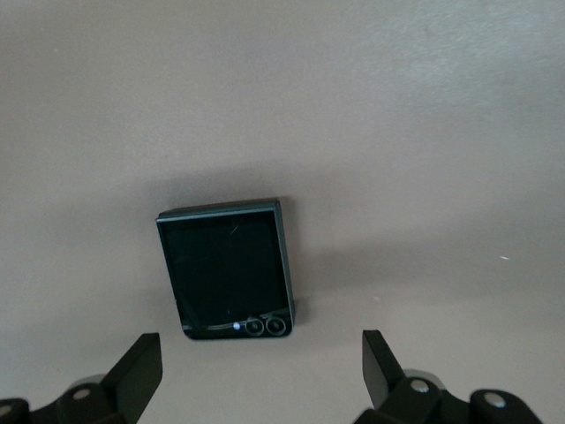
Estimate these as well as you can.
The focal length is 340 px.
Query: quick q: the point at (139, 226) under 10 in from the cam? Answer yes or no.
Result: yes
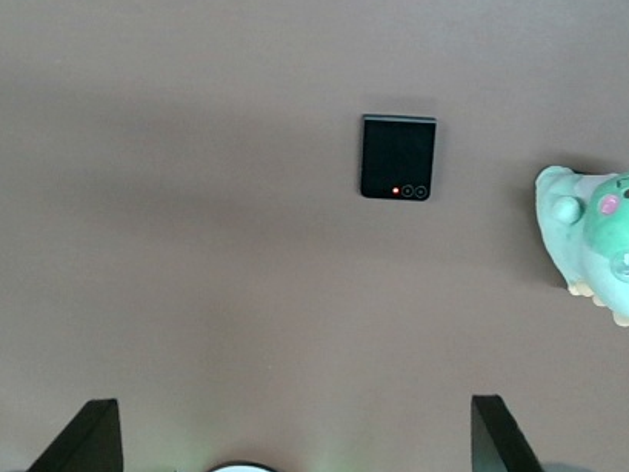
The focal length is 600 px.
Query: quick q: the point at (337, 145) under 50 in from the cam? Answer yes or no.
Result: yes
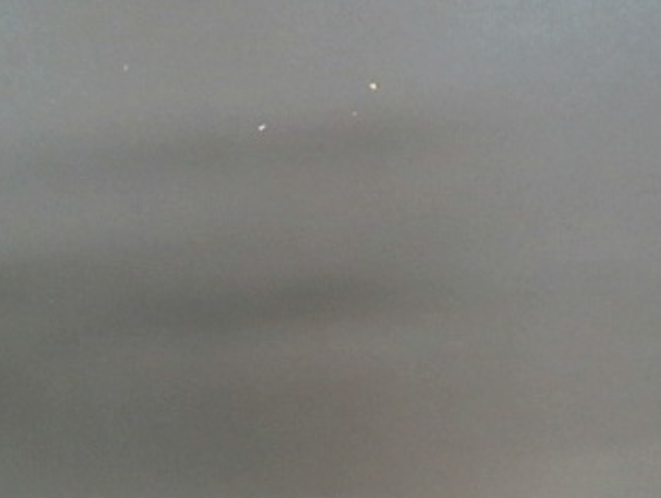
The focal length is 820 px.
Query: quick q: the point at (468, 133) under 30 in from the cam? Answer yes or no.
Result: yes
